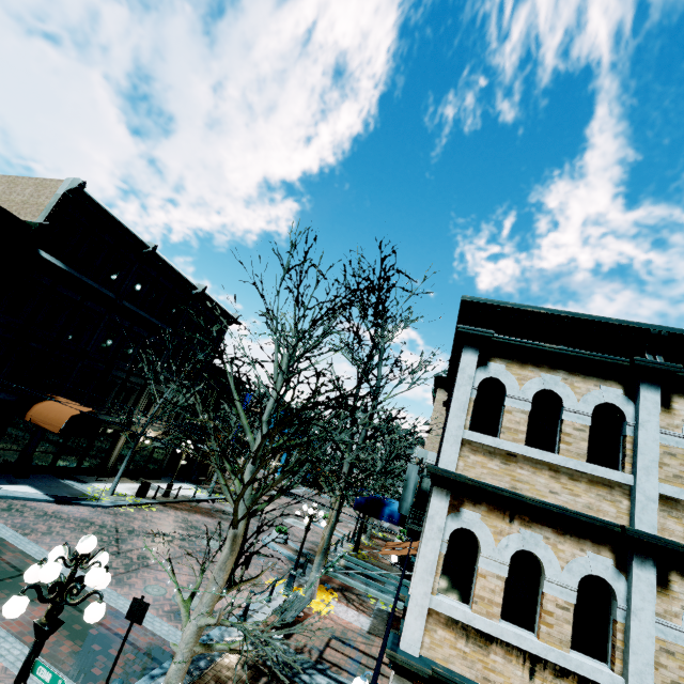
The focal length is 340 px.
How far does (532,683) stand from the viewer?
5.05 m

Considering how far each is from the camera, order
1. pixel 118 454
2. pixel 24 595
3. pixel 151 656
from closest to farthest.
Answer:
pixel 24 595
pixel 151 656
pixel 118 454

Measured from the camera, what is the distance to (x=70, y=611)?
9.24m

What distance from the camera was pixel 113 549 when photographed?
13.4 meters

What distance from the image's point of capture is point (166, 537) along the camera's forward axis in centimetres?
1633

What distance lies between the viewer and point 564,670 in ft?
16.5

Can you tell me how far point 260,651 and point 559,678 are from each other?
8.54m

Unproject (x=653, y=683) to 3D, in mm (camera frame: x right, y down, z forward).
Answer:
(4256, 4665, 4672)

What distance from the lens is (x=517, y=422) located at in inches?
252

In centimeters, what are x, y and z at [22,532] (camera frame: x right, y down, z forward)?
(-1163, 696, 1247)

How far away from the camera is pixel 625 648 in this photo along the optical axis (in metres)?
4.93

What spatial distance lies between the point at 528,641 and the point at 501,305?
5.56 meters

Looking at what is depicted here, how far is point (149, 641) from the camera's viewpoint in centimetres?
911

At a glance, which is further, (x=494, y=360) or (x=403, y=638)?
(x=494, y=360)

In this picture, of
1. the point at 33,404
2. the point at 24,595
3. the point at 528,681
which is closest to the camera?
the point at 24,595

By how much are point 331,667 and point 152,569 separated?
7.44 m

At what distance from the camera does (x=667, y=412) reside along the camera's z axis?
5.93m

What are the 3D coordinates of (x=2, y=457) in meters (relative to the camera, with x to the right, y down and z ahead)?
(-16.79, 5.74, 16.92)

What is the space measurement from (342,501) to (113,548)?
924cm

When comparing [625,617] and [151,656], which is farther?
[151,656]

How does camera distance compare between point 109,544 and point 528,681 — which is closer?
point 528,681

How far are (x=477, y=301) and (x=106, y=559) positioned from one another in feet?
25.8

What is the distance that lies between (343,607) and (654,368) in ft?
49.3
